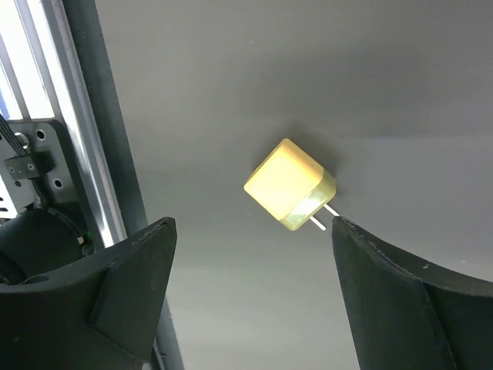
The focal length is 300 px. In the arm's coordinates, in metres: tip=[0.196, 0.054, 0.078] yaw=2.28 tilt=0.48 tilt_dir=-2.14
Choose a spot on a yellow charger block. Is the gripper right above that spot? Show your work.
Yellow charger block: at (290, 184)
Going straight down, the gripper lands at: (263, 188)
Gap right in the picture: about 0.016 m
Gap up in the picture: about 0.005 m
Picture right, in the arm's axes = (cos(yaw), sin(yaw)) = (cos(2.28), sin(2.28)) = (-0.651, 0.759)
Picture up, in the arm's axes = (-sin(yaw), cos(yaw)) = (-0.759, -0.651)
Move = gap right * picture right + gap up * picture up = 0.016 * (-0.651, 0.759) + 0.005 * (-0.759, -0.651) = (-0.014, 0.009) m
Target = tip + move = (0.196, 0.054) + (-0.014, 0.009) = (0.182, 0.063) m
Distance to move = sqrt((-0.014)^2 + 0.009^2) = 0.017 m
Lined up (within 0.02 m)? 0.017 < 0.02, so yes
